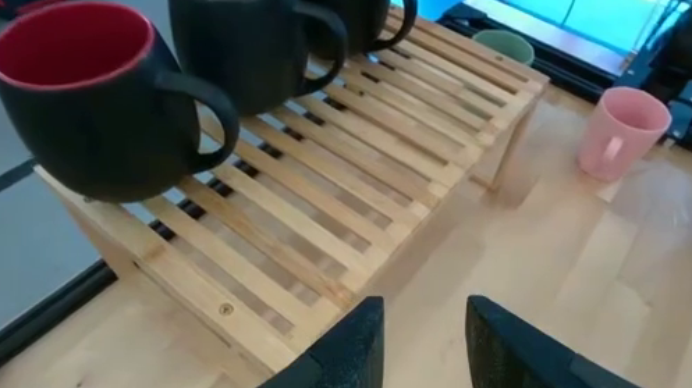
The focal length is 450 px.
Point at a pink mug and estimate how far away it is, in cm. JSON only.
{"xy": [607, 139], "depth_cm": 57.1}
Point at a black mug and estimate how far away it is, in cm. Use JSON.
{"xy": [96, 92], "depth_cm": 23.8}
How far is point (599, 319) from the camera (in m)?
0.498
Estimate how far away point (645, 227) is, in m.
0.582
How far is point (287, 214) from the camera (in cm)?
33.3
